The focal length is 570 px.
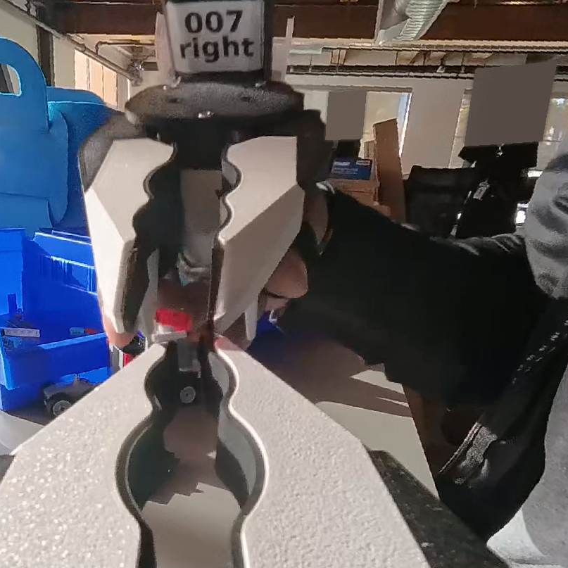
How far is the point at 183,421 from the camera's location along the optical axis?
0.427 meters

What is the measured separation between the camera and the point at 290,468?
8.9 cm

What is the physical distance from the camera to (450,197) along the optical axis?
2620 millimetres

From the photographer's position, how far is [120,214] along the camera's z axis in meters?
0.176

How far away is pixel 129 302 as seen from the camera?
15.3 centimetres

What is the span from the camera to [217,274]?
0.157 metres

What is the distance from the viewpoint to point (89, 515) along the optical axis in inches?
2.93

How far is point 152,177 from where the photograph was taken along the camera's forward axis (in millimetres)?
202
